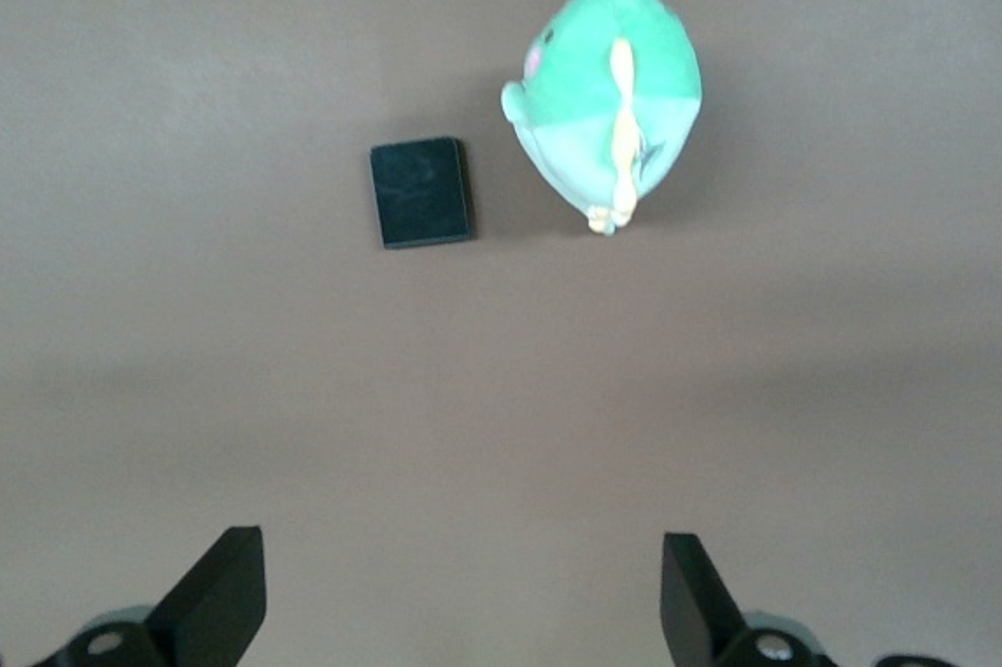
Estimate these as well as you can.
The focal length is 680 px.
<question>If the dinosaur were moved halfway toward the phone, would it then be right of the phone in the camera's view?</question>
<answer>Yes</answer>
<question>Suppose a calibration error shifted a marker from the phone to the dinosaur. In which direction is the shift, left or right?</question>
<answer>Right</answer>
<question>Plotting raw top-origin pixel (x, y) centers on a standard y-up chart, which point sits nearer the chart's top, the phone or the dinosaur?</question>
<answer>The phone</answer>
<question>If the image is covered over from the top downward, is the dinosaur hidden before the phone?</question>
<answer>Yes</answer>
